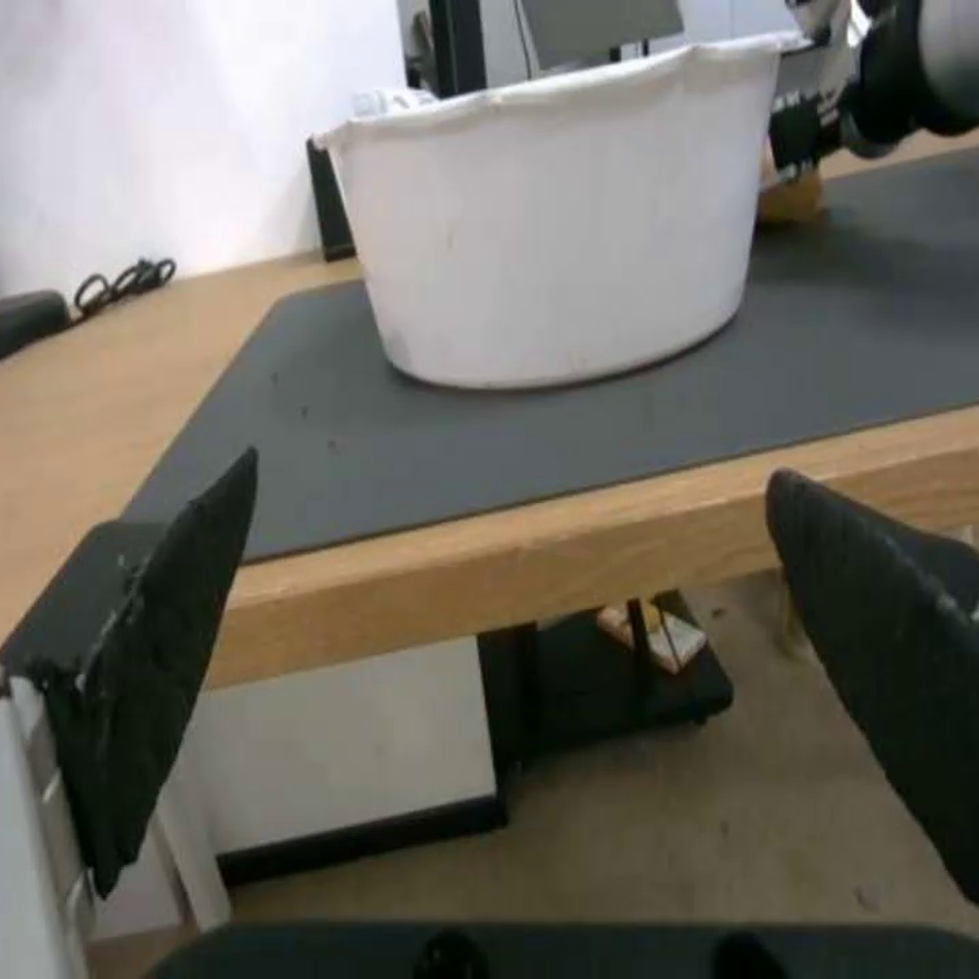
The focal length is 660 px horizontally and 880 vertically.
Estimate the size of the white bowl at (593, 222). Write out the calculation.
Physical size ≈ 18.2 cm
Opposite edges: (364, 273), (757, 186)
Size in pixels = sqrt((757 - 364)^2 + (273 - 186)^2) = 403 px
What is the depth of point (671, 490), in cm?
22.6
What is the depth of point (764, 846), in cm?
103.3
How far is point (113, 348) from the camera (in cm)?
55.7
